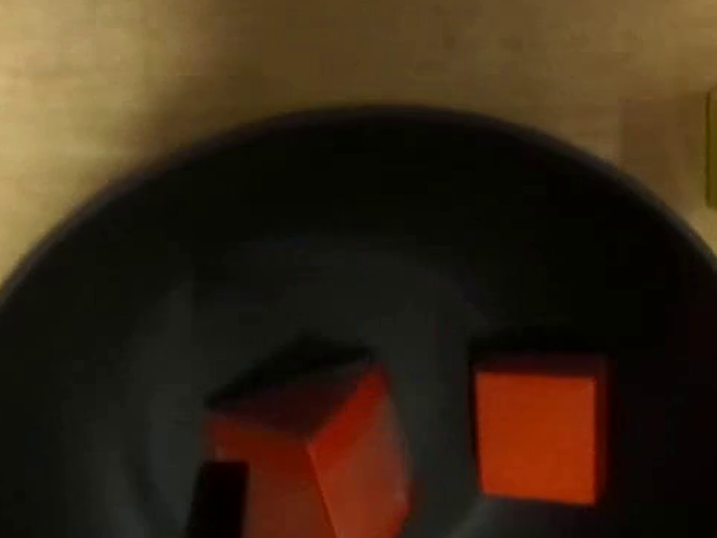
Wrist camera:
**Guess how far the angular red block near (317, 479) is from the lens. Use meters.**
0.23 meters

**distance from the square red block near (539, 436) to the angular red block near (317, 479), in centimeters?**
6 centimeters

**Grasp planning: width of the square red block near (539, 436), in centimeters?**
3 centimeters

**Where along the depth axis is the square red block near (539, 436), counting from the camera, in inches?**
10 inches

